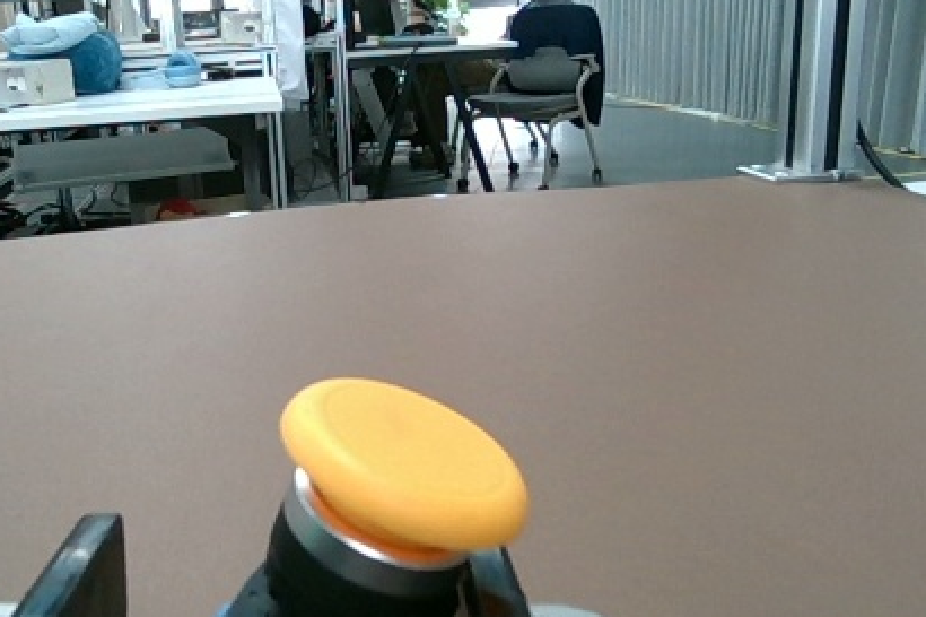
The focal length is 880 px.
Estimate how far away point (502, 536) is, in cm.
12.4
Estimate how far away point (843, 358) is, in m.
0.336
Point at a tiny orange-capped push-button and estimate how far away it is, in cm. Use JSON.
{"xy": [414, 475], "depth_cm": 12.5}
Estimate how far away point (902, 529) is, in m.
0.232
